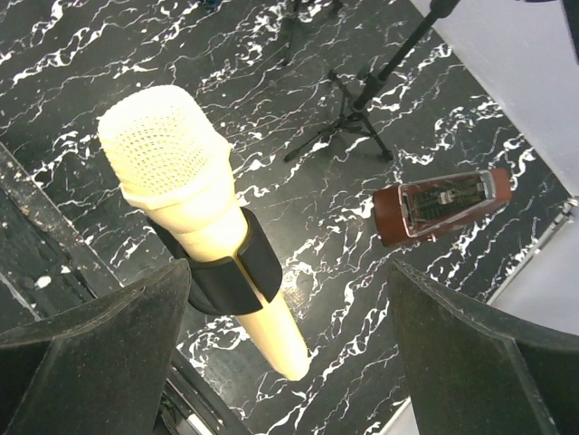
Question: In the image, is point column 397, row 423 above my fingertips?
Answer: No.

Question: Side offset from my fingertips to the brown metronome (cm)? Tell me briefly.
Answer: Just about 18.6 centimetres to the right.

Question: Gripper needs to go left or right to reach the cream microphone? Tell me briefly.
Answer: The cream microphone? left.

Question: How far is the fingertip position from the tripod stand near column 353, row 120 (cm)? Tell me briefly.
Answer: Around 40.8 centimetres, I'd say.

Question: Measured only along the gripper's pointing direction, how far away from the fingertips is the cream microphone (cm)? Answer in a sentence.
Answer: That'd be 2.4 centimetres.

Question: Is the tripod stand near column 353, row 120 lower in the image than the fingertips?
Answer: No.

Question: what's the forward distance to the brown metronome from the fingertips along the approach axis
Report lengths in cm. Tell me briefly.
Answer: 25.0 centimetres more.

